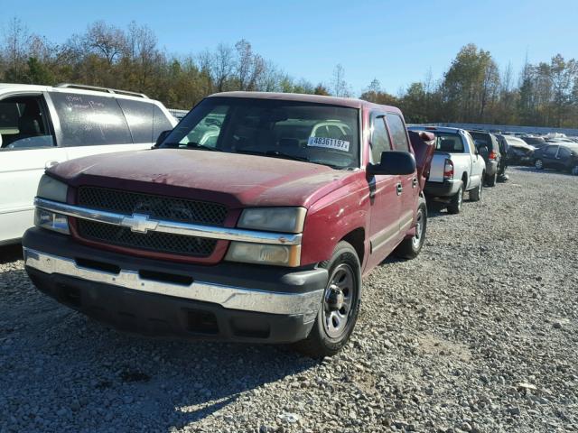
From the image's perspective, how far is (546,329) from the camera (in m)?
4.75

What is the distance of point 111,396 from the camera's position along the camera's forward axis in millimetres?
3018

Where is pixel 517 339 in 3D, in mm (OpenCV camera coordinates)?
(1968, 1060, 4438)

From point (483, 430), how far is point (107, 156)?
311cm

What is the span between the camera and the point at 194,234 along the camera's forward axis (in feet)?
9.58

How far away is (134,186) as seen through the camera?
10.0 feet

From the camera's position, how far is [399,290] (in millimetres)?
5543

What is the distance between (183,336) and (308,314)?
74cm

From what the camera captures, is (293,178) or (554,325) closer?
(293,178)

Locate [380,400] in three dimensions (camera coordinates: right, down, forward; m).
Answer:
(0.58, 1.16, 3.25)

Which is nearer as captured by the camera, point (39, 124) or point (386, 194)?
point (386, 194)

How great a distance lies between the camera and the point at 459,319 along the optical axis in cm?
482

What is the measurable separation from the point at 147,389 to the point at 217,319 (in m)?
0.68

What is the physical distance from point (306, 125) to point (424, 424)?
2.41 m

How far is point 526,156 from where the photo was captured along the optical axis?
108 feet

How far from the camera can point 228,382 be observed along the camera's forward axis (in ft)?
10.8

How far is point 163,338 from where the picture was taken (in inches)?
121

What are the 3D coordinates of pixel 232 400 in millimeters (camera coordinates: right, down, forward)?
(-339, 1103, 3098)

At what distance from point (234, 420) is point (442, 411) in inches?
50.8

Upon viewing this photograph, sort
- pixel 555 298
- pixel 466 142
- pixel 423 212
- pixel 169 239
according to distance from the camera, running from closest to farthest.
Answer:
1. pixel 169 239
2. pixel 555 298
3. pixel 423 212
4. pixel 466 142

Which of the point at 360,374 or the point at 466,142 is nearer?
the point at 360,374

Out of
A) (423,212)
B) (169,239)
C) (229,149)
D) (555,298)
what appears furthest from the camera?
(423,212)

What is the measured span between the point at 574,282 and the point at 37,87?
6.88 m
